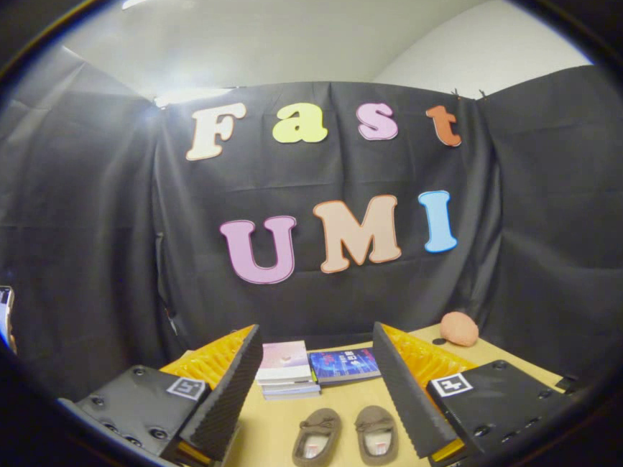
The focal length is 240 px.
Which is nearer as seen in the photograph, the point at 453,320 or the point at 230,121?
the point at 453,320

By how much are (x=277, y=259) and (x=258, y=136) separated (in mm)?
629

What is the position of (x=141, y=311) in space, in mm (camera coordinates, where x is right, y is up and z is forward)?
(-692, -355, 716)

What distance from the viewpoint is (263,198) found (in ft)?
3.13

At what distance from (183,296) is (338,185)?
34.16 inches

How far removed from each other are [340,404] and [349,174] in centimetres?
95.8

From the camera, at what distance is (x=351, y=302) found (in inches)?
37.07

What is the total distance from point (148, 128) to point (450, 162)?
1.51 metres

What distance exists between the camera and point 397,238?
0.95 meters

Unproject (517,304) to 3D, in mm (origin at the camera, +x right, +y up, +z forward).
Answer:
(962, -387, 735)

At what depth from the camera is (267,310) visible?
3.078 feet

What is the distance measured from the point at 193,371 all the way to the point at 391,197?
3.281 ft

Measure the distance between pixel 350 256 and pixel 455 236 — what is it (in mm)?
513

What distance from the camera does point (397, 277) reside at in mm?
945

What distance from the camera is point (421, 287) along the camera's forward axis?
0.94 meters

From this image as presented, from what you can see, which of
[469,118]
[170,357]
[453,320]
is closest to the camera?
[453,320]

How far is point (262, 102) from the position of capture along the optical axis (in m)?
0.97

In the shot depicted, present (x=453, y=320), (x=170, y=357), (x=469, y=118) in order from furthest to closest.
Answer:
(x=469, y=118)
(x=170, y=357)
(x=453, y=320)

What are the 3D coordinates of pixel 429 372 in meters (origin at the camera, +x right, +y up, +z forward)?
(0.051, -0.071, 0.077)

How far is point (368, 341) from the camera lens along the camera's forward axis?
0.93 m

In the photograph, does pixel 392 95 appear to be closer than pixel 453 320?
No

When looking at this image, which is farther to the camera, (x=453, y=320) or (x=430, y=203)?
(x=430, y=203)

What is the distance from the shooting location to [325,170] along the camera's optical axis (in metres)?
0.96
